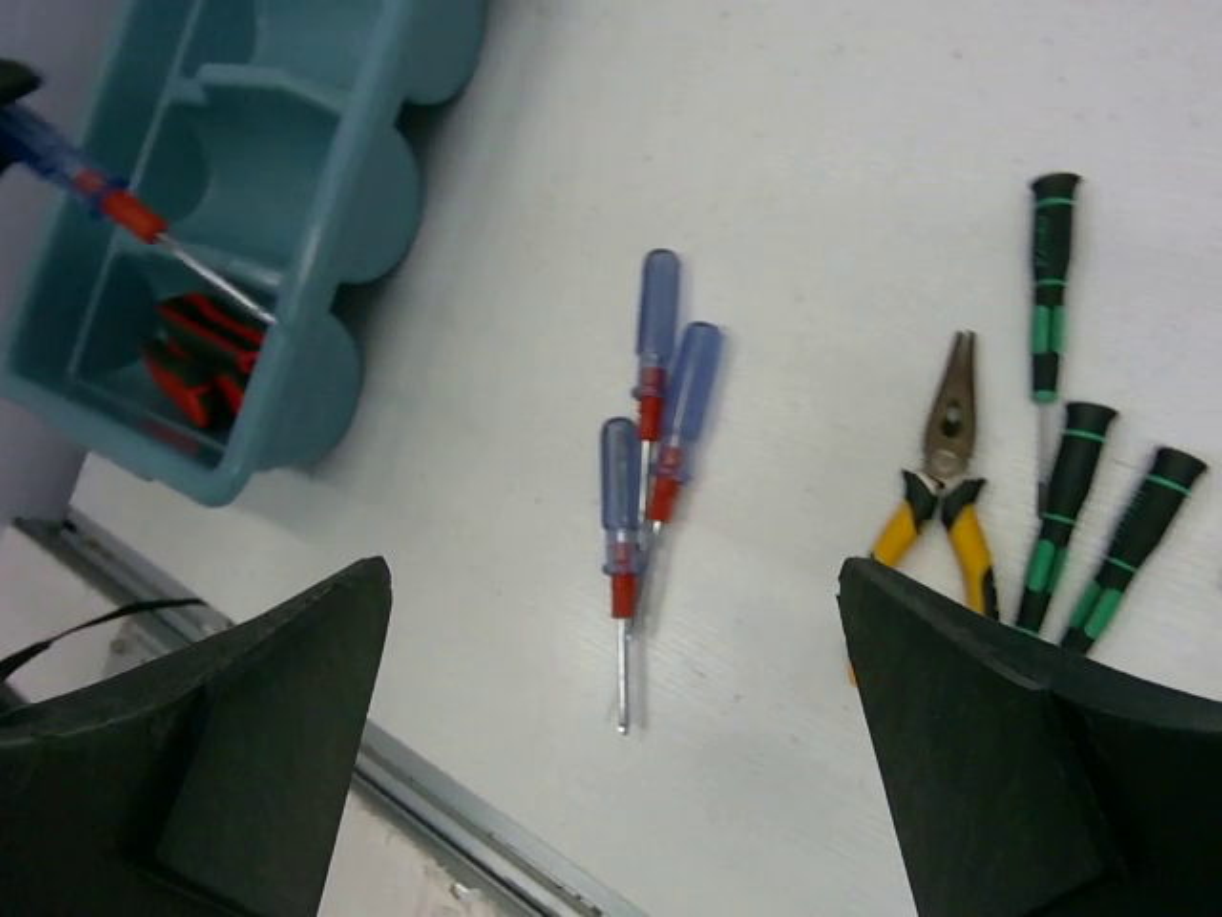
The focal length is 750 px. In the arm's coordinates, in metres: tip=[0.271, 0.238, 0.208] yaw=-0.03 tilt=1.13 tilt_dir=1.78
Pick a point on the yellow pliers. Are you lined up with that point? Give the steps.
Yellow pliers: at (946, 488)
Spot straight below the gripper: (832, 611)
Error right in the picture ≈ 0.054 m
Error up in the picture ≈ 0.050 m
Picture right, in the arm's axes = (cos(yaw), sin(yaw)) = (cos(-0.03), sin(-0.03)) = (1.000, -0.030)
Picture up, in the arm's axes = (-sin(yaw), cos(yaw)) = (0.030, 1.000)
Move = error right × picture right + error up × picture up = 0.054 × (1.000, -0.030) + 0.050 × (0.030, 1.000) = (0.056, 0.048) m
New position = tip + move = (0.271, 0.238) + (0.056, 0.048) = (0.327, 0.286) m
Length of the move = √(0.056² + 0.048²) = 0.074 m
Lined up (within 0.02 m)? 0.074 ≥ 0.02, so no
